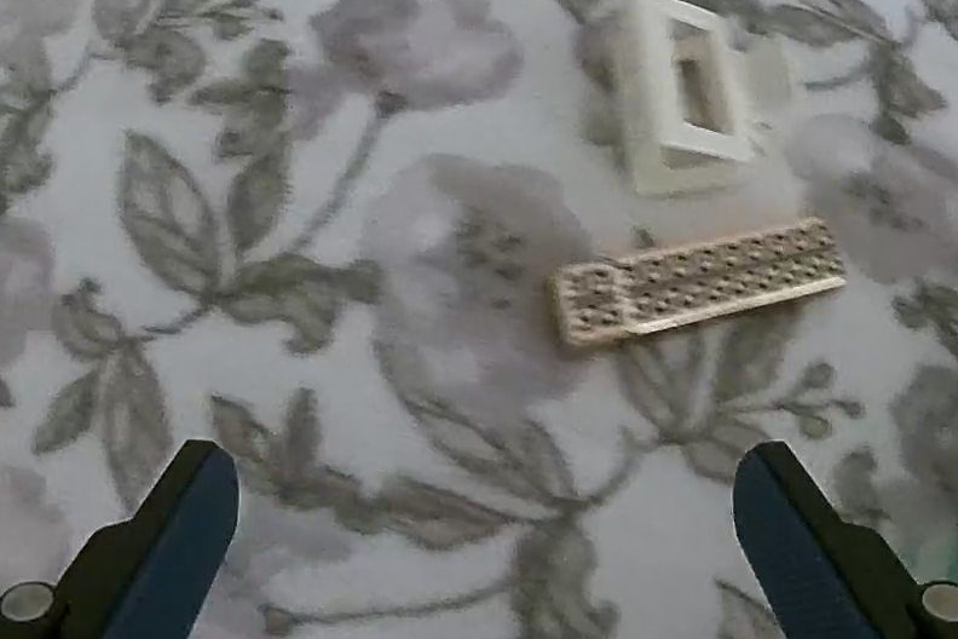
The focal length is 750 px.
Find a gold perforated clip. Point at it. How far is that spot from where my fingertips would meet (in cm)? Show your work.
Where the fingertips would meet: pixel (479, 449), depth ≈ 13.1 cm
Gold perforated clip: pixel (699, 282), depth ≈ 18.4 cm
Ahead = object depth - fingertip depth = 18.4 - 13.1 = 5.3 cm
Right of the fingertips ≈ 5.6 cm
Down from the fingertips ≈ -2.8 cm
Total distance = sqrt(ahead^2 + right^2 + down^2) = sqrt(5.3^2 + 5.6^2 + (-2.8)^2) = 8.2 cm
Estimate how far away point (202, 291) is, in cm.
19.8
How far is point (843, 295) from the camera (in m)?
0.198
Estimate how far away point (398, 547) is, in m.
0.174
